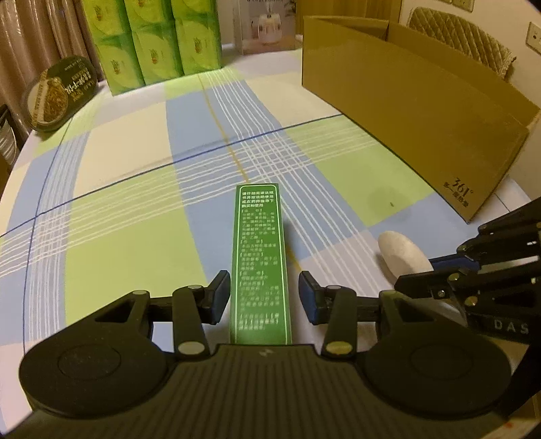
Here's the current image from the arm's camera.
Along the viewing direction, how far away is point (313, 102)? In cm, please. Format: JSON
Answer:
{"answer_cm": 35.2}
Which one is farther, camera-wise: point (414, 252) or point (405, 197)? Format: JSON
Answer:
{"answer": "point (405, 197)"}
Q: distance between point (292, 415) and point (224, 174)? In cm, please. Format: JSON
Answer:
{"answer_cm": 24.4}
